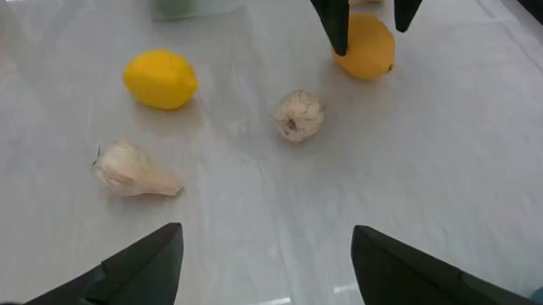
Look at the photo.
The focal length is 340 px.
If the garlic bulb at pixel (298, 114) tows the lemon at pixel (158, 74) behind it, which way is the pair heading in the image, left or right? right
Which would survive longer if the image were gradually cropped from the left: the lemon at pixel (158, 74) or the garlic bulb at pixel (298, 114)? the garlic bulb
